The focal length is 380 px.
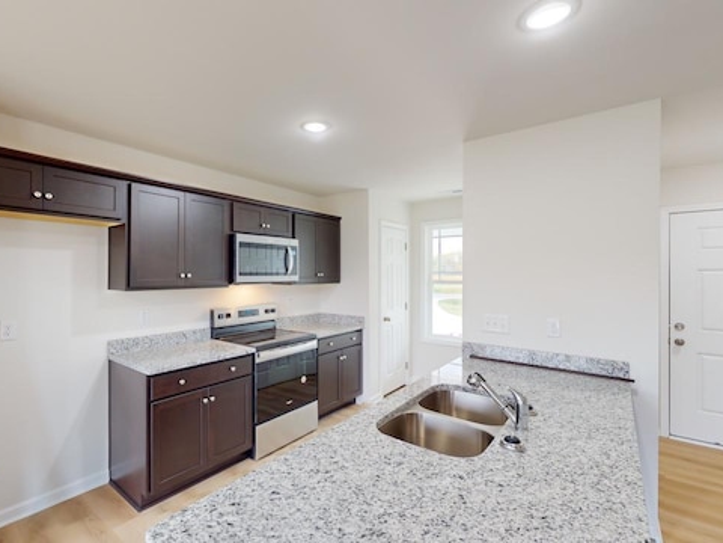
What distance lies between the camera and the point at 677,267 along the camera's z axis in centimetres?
363

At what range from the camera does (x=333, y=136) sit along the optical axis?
100 inches

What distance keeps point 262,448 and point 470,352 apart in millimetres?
1768

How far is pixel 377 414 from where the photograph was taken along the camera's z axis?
158cm

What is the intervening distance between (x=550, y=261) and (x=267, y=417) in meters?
2.33

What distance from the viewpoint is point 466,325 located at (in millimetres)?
2689

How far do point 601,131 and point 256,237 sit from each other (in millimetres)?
2485

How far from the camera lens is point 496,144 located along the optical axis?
2604 mm

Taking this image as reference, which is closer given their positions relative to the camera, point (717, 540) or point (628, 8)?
point (628, 8)

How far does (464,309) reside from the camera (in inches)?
106

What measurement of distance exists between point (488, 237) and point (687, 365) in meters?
2.38

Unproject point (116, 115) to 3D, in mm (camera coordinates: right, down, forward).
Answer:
(-1439, -913, 2043)

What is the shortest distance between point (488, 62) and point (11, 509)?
137 inches

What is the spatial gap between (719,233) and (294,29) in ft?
12.5

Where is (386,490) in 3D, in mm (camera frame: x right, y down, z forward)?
(60, 593, 1032)

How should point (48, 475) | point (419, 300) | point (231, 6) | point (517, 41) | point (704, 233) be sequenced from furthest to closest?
point (419, 300) → point (704, 233) → point (48, 475) → point (517, 41) → point (231, 6)

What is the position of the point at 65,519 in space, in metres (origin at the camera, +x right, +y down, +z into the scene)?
(-1.77, 1.48, 2.05)

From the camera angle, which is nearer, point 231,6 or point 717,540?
point 231,6

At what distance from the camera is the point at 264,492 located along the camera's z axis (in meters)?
1.00

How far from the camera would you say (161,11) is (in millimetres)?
1253

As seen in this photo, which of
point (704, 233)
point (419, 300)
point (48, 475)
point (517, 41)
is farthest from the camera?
point (419, 300)

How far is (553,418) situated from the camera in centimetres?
161

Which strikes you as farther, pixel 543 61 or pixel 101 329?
pixel 101 329
